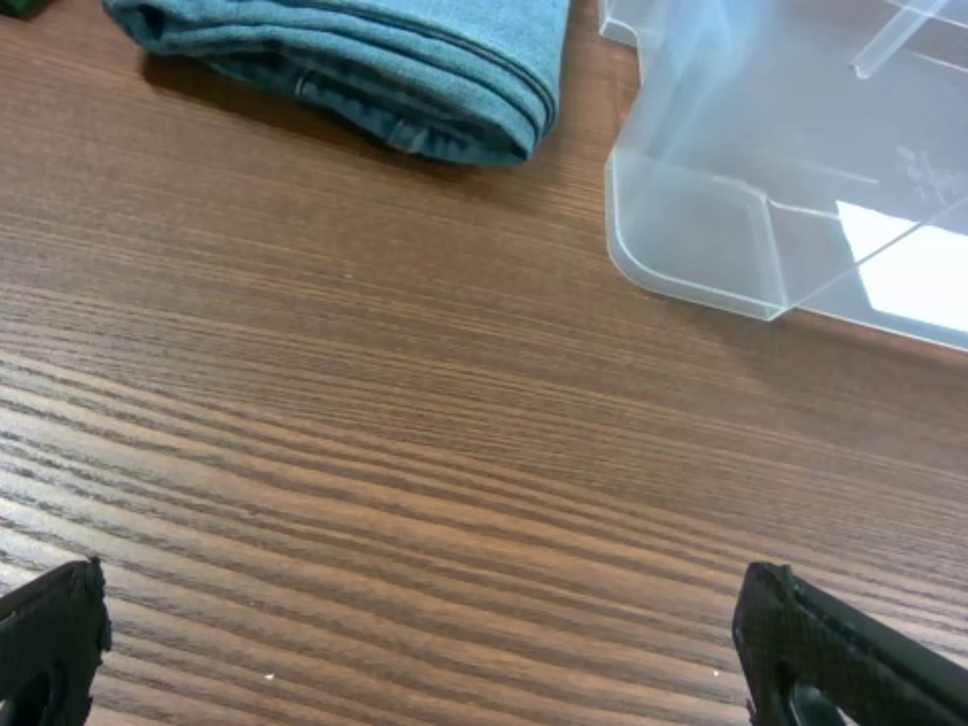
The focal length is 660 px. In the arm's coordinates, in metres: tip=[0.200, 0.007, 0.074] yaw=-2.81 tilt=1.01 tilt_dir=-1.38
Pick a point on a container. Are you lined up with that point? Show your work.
Container: pixel (837, 164)
Where the gripper would land, going straight down: (347, 664)
Offset right in the image ≈ 0.132 m
Offset up in the image ≈ 0.133 m
Image right, in the arm's axes = (cos(yaw), sin(yaw)) = (cos(-2.81), sin(-2.81)) = (-0.946, -0.326)
Image up, in the arm's axes = (-sin(yaw), cos(yaw)) = (0.326, -0.946)
Move = offset right × image right + offset up × image up = 0.132 × (-0.946, -0.326) + 0.133 × (0.326, -0.946) = (-0.082, -0.169) m
Goal = tip + move = (0.200, 0.007) + (-0.082, -0.169) = (0.118, -0.162) m
Length of the move = √((-0.082)² + (-0.169)²) = 0.188 m
Lined up (within 0.02 m)? 0.188 ≥ 0.02, so no
